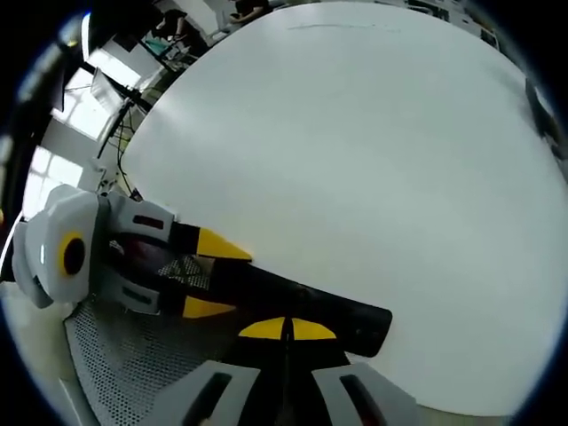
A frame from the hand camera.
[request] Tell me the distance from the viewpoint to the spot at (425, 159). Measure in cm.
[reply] 12.7 centimeters
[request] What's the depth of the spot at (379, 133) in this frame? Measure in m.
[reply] 0.148 meters
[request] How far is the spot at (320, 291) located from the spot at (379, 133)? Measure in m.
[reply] 0.155 meters
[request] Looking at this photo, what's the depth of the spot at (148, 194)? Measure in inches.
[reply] 10.9 inches
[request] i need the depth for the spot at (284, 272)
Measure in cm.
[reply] 15.3 centimeters
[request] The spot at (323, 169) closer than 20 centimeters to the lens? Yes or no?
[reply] yes
